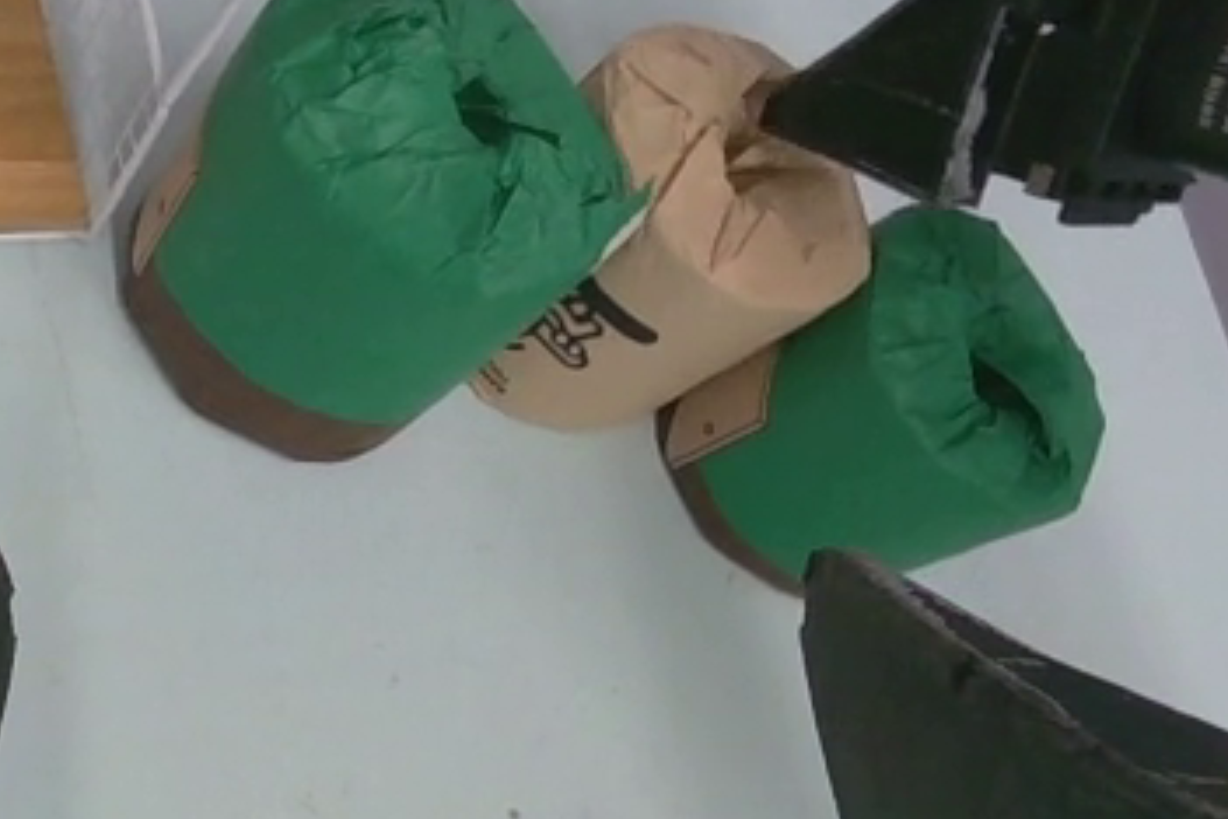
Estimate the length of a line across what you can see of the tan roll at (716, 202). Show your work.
Real size ≈ 12.8 cm
Edges: (639, 416), (770, 54)
Apparent size = √((770 - 639)² + (416 - 54)²) = 385 px
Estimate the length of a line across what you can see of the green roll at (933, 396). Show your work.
Real size ≈ 14.0 cm
Edges: (723, 547), (1053, 311)
Apparent size = √((1053 - 723)² + (547 - 311)²) = 406 px
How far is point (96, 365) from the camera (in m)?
0.41
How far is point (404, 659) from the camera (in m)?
0.43
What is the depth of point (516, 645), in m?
0.45
